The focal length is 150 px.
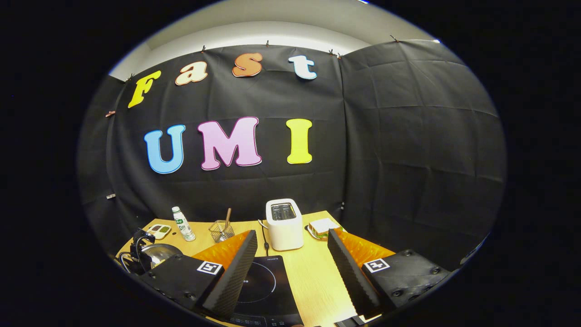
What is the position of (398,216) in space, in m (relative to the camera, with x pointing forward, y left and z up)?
(0.685, -0.669, -0.352)

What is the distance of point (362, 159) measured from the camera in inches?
37.19

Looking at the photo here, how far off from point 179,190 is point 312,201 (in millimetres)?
946

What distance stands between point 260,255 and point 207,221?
0.574m

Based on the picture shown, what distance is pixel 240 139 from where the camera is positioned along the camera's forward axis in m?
0.844

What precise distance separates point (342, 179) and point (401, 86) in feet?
2.991

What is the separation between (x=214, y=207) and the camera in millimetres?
826

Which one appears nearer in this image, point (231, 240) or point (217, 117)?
point (231, 240)

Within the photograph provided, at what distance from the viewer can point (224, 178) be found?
32.86 inches

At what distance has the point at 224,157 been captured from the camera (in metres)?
0.821

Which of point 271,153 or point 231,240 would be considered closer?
point 231,240

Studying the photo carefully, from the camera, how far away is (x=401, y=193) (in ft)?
2.251

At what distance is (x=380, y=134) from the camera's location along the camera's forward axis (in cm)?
79.6

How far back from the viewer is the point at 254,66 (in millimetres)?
811

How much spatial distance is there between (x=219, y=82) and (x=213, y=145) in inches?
19.82

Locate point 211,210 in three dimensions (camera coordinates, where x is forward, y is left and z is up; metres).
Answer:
(0.821, 0.521, -0.319)

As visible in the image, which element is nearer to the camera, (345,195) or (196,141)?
(196,141)

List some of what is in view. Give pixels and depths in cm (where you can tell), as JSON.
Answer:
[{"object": "pot", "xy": [159, 252]}, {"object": "cooktop", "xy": [263, 286]}, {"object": "sandwich", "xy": [322, 226], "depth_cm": 58.1}]
